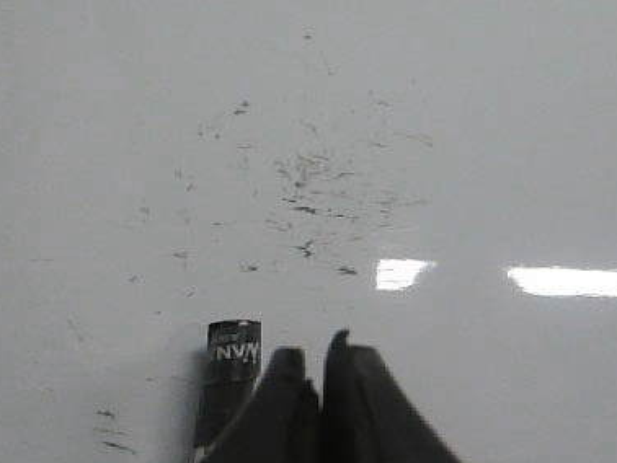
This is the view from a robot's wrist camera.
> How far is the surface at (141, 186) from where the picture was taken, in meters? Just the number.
0.34
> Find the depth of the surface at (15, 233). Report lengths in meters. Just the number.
0.34
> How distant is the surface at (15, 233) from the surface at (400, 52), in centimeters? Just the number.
18
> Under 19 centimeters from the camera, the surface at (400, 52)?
No.
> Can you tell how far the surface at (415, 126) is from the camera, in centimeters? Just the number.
34
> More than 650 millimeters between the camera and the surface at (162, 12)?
No.
